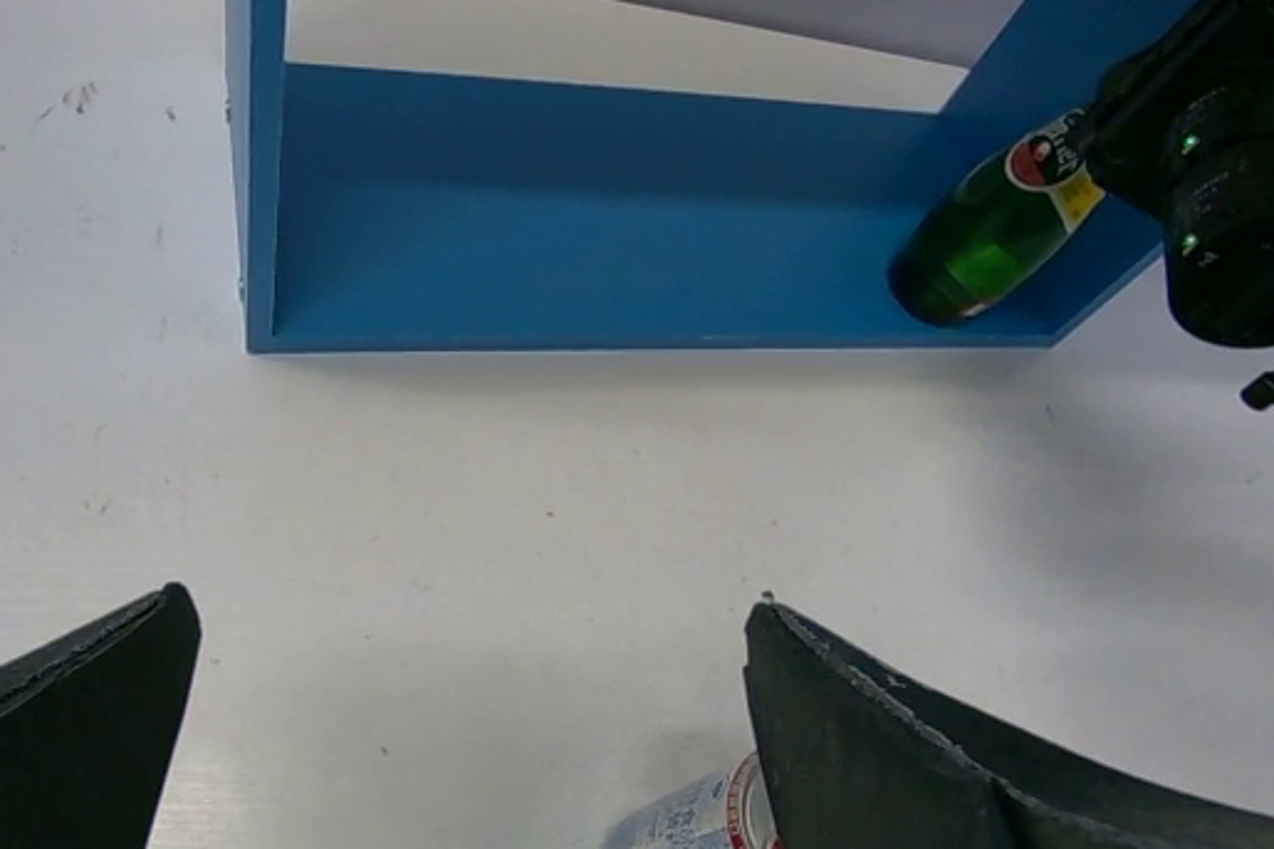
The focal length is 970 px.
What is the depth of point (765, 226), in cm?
59.8
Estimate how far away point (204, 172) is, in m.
0.53
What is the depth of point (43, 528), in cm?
41.7
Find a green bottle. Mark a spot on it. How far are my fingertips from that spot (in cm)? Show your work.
Where the fingertips would meet: pixel (467, 621), depth ~ 14.9 cm
Green bottle: pixel (1030, 196), depth ~ 51.5 cm
Forward = object depth - fingertip depth = 51.5 - 14.9 = 36.6 cm
Right of the fingertips ~ 28.7 cm
Down from the fingertips ~ -18.4 cm
Distance = sqrt(forward**2 + right**2 + down**2) = sqrt(36.6**2 + 28.7**2 + (-18.4)**2) = 50.0 cm
